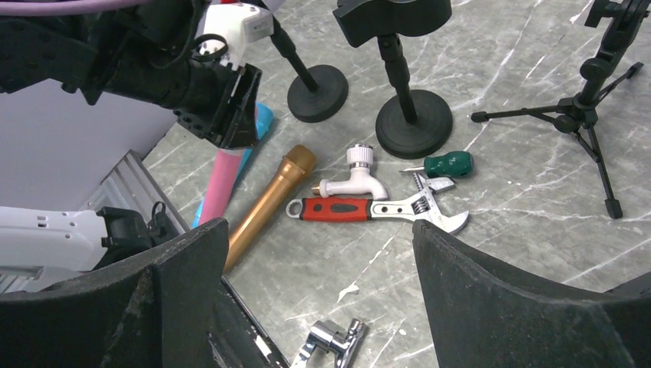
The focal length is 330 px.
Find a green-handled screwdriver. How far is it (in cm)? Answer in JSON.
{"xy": [453, 165], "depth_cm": 41.9}
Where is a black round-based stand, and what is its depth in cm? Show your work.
Position in the image: (412, 139)
Edge pixels: (377, 137), (451, 112)
Size in pixels = sqrt((451 - 377)^2 + (137 - 112)^2) = 78 px
Real size ≈ 10.9 cm
Depth = focal length * real size / size in pixels = 330 * 10.9 / 78 = 46.1 cm
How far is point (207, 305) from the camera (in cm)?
12.6
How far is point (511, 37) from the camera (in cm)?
48.6
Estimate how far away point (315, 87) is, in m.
0.558
